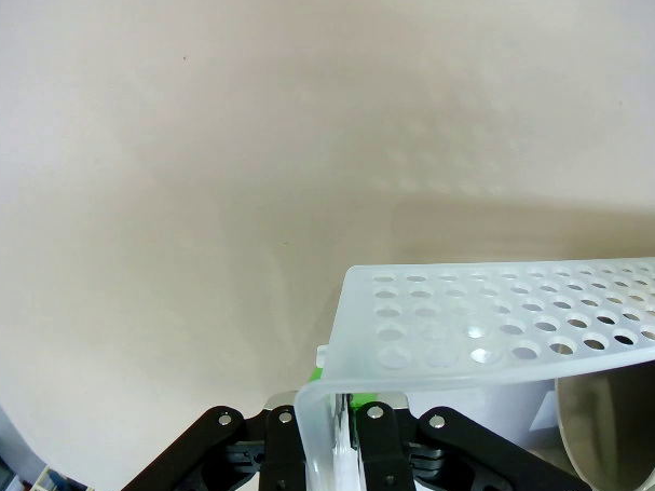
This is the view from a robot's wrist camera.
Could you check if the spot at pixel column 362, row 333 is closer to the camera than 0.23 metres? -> Yes
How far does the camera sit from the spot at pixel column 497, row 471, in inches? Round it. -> Roughly 3 inches from the viewpoint.
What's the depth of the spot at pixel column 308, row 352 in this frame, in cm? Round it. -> Somewhere near 19 centimetres.
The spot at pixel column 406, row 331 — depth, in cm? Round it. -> Around 11 centimetres.
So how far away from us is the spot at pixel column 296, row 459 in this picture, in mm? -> 82 millimetres, roughly.
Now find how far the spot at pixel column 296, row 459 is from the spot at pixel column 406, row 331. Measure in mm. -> Just about 47 millimetres.
